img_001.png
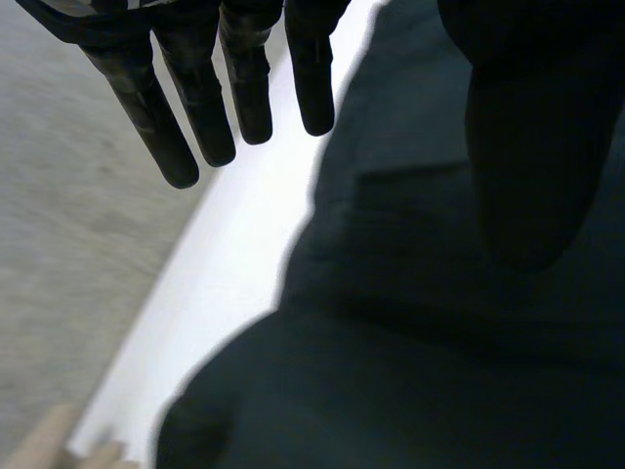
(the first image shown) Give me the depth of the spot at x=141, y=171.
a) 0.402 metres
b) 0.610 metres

b)

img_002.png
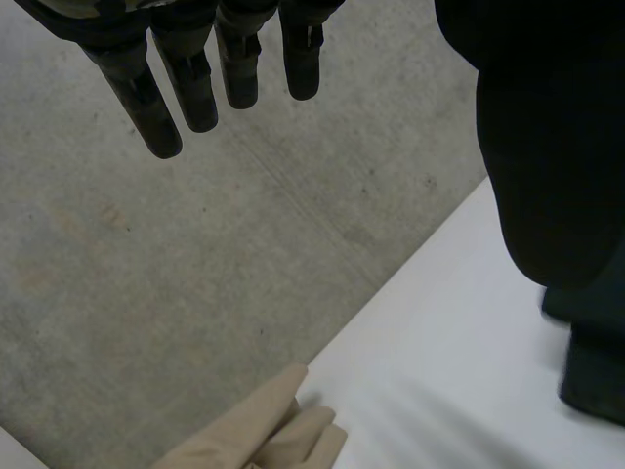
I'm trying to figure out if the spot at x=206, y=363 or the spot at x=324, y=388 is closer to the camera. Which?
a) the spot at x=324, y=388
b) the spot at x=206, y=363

a)

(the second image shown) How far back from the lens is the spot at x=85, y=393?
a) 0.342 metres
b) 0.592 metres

b)

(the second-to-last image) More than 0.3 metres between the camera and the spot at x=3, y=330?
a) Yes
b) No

a)

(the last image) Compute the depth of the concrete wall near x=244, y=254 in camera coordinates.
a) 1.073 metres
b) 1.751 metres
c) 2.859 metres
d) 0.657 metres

d)

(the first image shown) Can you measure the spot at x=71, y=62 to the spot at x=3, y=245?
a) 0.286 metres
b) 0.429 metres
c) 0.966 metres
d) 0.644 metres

a)

